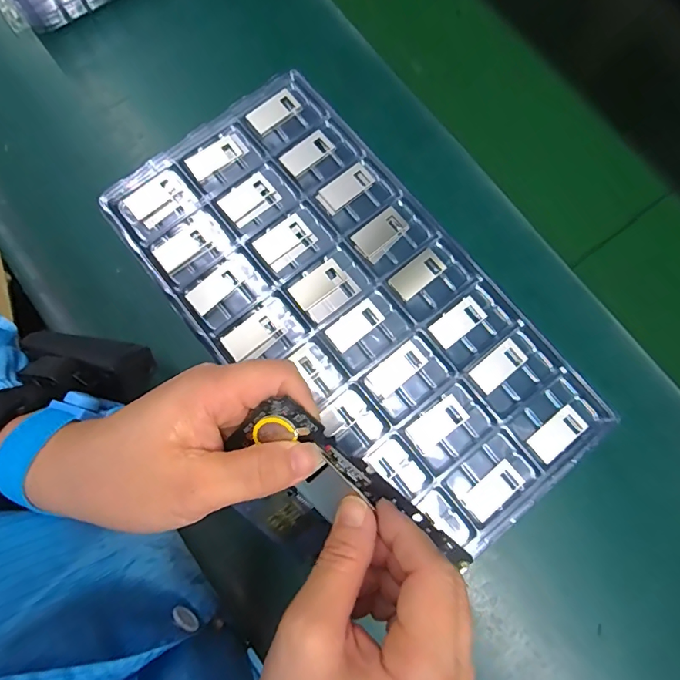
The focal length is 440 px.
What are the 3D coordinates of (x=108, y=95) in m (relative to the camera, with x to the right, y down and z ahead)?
(-0.202, -0.213, 0.382)

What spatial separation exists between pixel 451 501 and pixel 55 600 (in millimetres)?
242

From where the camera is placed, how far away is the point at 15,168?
0.36 metres

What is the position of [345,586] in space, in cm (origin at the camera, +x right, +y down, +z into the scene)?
(0.2, 9.5, 16.9)

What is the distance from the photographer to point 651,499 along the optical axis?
32.3 centimetres

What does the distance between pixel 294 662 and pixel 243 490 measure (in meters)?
0.06

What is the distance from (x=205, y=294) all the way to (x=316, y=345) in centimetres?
9.6

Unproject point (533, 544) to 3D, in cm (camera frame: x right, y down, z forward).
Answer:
(14.2, 15.0, 32.0)

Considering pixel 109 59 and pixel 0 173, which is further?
pixel 109 59

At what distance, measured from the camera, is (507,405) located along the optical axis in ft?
1.07

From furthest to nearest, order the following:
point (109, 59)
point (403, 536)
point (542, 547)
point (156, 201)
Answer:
point (109, 59), point (156, 201), point (542, 547), point (403, 536)

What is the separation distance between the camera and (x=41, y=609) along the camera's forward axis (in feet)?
0.64

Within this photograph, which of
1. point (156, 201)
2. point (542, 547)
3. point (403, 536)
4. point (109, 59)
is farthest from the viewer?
point (109, 59)

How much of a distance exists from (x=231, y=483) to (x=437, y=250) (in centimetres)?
24.9

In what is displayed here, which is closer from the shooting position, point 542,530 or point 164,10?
point 542,530

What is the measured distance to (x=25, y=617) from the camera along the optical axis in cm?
18.7

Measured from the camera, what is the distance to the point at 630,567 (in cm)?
31.5

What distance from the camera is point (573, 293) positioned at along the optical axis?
360 mm

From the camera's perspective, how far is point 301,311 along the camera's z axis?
341 millimetres

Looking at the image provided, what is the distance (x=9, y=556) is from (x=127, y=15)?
1.472 ft

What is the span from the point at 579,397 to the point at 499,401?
60mm

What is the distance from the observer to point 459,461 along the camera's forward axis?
316 mm

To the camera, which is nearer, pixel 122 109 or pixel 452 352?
pixel 452 352
